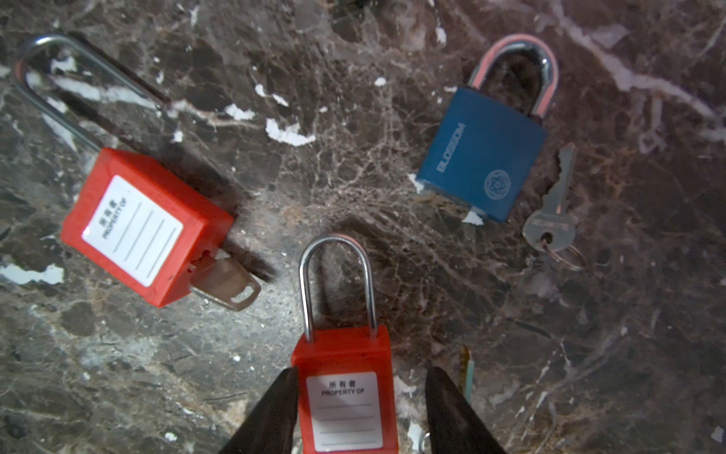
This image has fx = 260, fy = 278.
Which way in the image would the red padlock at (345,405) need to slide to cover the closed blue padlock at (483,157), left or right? Right
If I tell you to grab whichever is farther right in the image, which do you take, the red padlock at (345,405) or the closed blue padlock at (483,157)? The closed blue padlock
